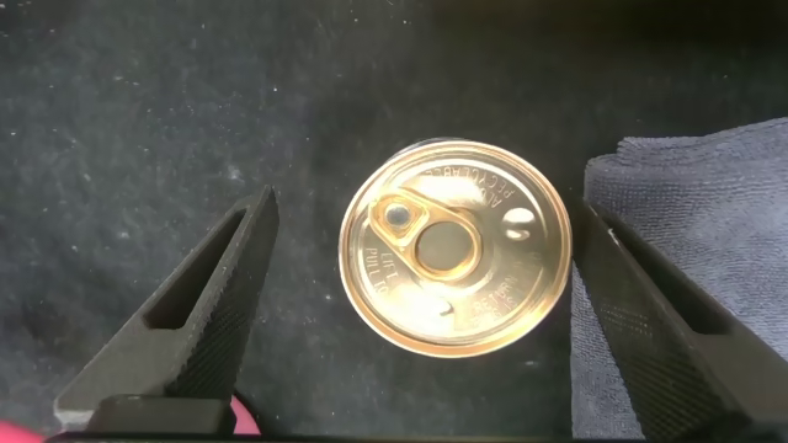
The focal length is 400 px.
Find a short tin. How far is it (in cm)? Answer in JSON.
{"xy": [456, 246], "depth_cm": 11.3}
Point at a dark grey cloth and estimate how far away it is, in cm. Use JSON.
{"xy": [717, 219], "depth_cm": 11.9}
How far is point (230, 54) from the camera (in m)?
0.132
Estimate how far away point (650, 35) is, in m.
0.122
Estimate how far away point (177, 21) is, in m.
0.130
